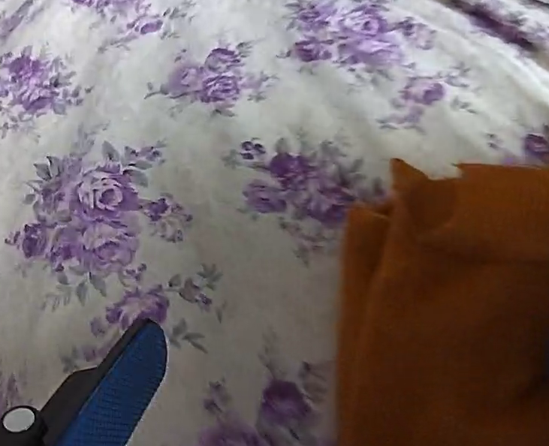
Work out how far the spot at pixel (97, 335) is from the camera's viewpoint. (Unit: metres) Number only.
0.145
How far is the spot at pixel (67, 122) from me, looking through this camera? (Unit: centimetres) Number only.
20.1
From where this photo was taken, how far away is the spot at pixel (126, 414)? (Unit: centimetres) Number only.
9.6
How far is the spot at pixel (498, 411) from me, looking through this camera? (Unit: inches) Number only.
3.9
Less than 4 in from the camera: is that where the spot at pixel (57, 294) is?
No.
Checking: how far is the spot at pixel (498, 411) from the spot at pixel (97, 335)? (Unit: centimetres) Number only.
12.4
